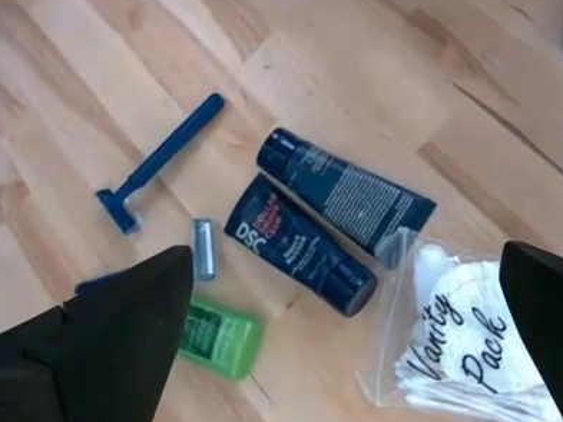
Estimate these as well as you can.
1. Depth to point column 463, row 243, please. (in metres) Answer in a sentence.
Point column 463, row 243 lies at roughly 0.253 meters from the camera.
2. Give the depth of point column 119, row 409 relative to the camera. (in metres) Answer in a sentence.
The estimated depth of point column 119, row 409 from the camera is 0.078 meters.
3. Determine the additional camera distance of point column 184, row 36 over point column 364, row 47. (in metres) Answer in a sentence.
Point column 184, row 36 sits deeper in the scene than point column 364, row 47, by 0.052 meters.
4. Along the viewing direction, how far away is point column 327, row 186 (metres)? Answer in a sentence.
In this image, the depth of point column 327, row 186 is roughly 0.264 meters.
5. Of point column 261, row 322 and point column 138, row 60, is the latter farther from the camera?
Yep
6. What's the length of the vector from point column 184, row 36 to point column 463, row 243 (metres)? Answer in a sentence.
Point column 184, row 36 and point column 463, row 243 are 0.240 meters apart.
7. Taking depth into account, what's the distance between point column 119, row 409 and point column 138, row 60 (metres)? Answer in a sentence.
Point column 119, row 409 and point column 138, row 60 sit about 0.320 meters from each other.
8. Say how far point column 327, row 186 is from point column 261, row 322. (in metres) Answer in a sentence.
Point column 327, row 186 and point column 261, row 322 sit about 0.095 meters from each other.
